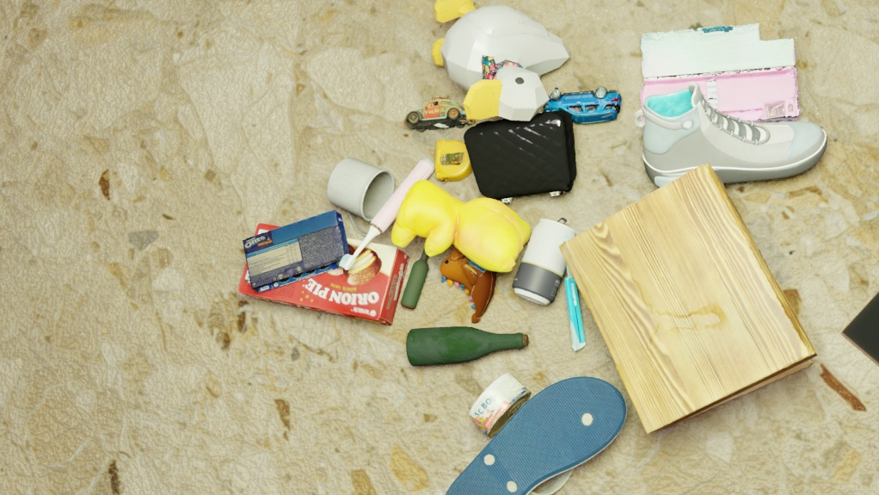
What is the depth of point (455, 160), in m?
1.206
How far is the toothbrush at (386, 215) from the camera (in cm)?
117.7
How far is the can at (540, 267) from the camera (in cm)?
114.4
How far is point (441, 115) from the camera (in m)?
1.210
